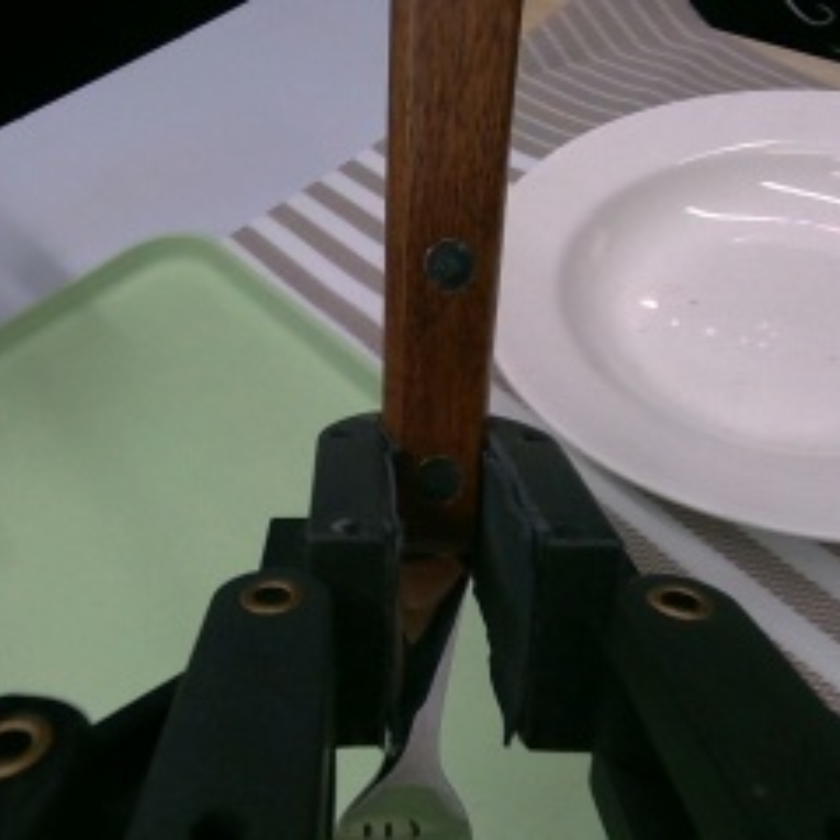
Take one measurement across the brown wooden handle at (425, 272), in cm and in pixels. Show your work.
Actual size ≈ 1.1 cm
Endpoints: (387, 270), (495, 278)
Size in pixels = √((495 - 387)² + (278 - 270)²) = 108 px
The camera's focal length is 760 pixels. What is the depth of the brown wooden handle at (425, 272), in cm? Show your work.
Distance from the camera = focal length · actual size / size in pixels = 760 · 1.1 / 108 = 7.7 cm
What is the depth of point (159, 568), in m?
0.259
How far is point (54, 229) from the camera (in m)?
0.406
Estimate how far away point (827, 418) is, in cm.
24.0
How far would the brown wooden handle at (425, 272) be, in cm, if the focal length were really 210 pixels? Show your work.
Distance from the camera = focal length · actual size / size in pixels = 210 · 1.1 / 108 = 2.1 cm
